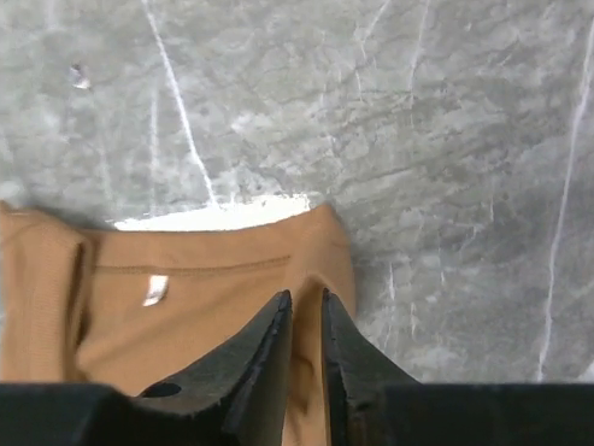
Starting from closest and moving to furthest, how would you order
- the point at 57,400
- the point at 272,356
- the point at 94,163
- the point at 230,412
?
the point at 57,400
the point at 230,412
the point at 272,356
the point at 94,163

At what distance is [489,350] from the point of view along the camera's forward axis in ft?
0.728

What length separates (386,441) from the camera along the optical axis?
3.1 centimetres

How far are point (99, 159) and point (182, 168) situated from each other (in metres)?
0.045

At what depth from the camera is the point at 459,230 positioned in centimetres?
22.1

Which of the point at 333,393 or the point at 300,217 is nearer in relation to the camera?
the point at 333,393

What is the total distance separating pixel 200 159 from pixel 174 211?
1.17 inches

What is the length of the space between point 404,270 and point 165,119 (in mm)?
140

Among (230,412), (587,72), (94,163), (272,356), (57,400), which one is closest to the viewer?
(57,400)

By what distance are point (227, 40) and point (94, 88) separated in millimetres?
73

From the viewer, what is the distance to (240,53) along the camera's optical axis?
233 mm

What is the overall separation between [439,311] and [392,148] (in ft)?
0.267

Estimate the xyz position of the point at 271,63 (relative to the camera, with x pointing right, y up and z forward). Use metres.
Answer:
(-0.012, 0.076, 0.231)

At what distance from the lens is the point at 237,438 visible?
0.064m

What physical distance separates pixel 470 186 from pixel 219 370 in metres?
0.170

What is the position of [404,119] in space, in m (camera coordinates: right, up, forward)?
(0.050, 0.048, 0.222)

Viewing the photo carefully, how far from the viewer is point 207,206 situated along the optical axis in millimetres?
241

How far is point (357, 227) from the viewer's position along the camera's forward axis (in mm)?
229

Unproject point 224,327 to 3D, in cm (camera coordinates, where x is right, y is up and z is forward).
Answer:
(-3.6, -5.3, 24.0)

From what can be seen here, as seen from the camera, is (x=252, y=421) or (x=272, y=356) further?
(x=272, y=356)

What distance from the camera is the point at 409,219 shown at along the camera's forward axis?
22.5 cm

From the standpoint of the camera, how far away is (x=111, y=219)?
25.0 cm

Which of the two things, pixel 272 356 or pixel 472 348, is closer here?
pixel 272 356
